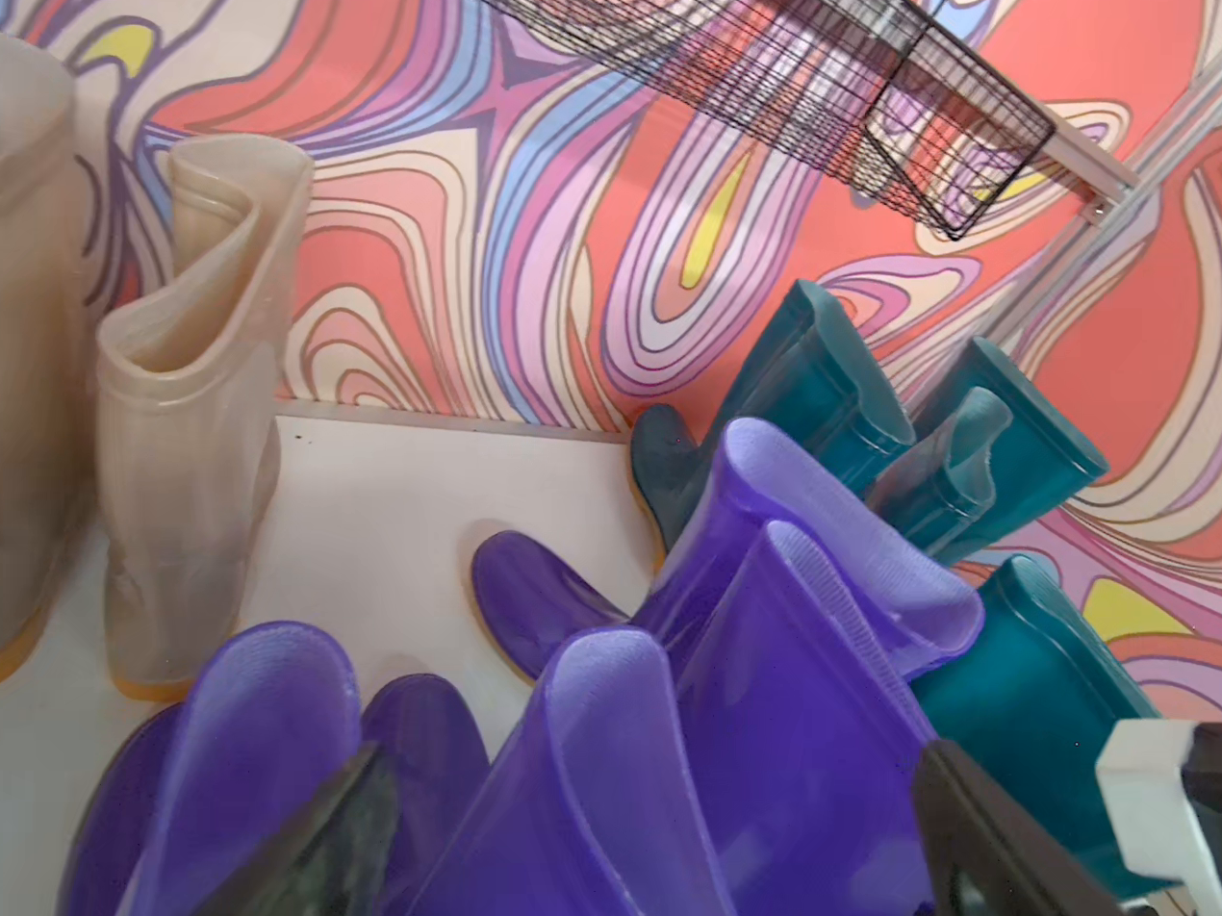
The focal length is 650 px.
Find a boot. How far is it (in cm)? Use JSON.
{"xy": [190, 349], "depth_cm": 22.2}
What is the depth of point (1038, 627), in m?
0.361
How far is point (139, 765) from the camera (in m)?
0.313
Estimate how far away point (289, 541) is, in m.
0.465
